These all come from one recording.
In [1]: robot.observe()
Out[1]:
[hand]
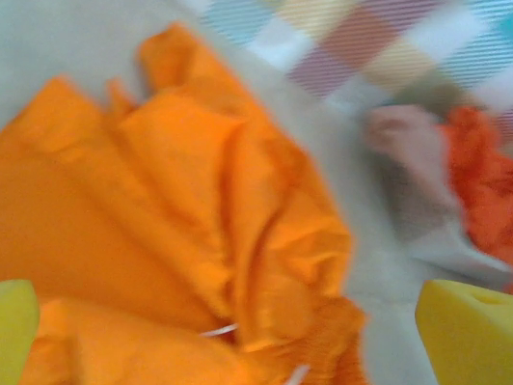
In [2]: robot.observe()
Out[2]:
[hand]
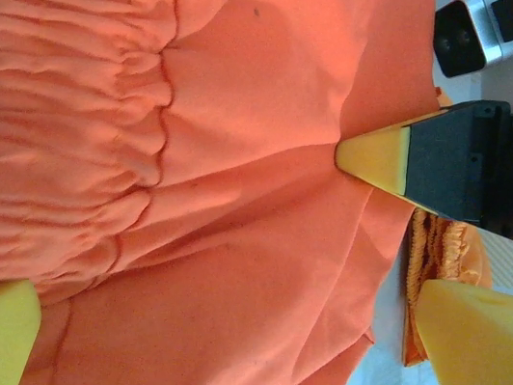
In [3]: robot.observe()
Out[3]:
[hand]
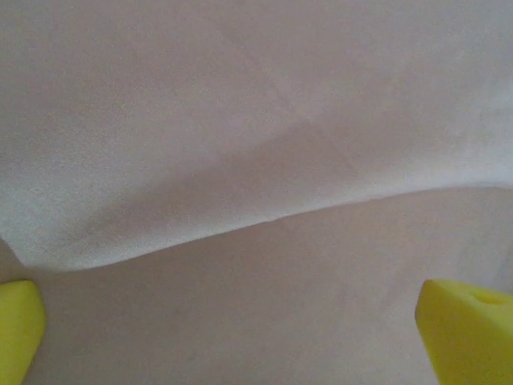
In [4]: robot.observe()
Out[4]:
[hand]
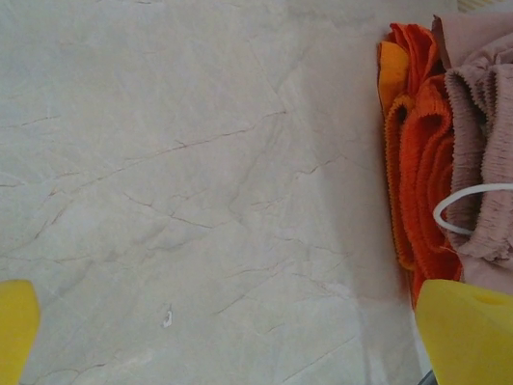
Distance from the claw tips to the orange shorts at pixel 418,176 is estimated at 30.8cm.
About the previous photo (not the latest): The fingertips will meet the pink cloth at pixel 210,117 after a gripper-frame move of 0.5cm left, 3.4cm up and 3.8cm forward.
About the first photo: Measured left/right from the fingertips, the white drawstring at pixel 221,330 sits 0.3cm left.
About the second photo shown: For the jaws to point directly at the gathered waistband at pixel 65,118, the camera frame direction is up.
